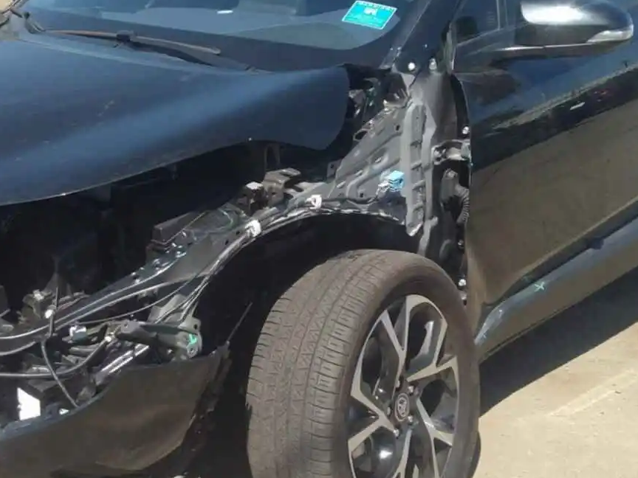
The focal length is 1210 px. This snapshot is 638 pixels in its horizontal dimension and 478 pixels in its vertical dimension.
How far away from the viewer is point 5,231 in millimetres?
2885

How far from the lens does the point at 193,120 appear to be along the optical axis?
296 cm

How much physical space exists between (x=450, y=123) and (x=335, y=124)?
1.30ft

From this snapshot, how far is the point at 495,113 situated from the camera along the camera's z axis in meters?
3.48

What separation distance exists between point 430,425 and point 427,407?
0.08 m

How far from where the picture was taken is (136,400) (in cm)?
265

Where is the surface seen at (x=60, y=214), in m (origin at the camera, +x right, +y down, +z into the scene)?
(-0.64, -0.06, 2.93)

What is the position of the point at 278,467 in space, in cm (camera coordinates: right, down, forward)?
(-10, 55, 290)

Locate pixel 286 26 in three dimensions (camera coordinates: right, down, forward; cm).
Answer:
(-10, -62, 356)

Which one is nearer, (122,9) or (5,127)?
(5,127)

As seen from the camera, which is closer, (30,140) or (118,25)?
(30,140)

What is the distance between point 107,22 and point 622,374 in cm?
223

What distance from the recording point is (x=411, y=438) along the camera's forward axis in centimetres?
322

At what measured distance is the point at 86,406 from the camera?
8.52 ft

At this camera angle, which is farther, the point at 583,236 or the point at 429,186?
the point at 583,236

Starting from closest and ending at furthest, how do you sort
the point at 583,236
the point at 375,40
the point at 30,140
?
1. the point at 30,140
2. the point at 375,40
3. the point at 583,236

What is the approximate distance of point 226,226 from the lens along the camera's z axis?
9.77 ft

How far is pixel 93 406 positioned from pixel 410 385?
0.93 metres

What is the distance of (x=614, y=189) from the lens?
415 cm

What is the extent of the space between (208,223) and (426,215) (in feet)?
2.26

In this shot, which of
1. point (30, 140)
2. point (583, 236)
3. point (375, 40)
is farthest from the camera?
point (583, 236)

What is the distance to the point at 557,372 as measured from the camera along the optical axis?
14.7ft

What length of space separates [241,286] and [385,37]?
0.89 meters
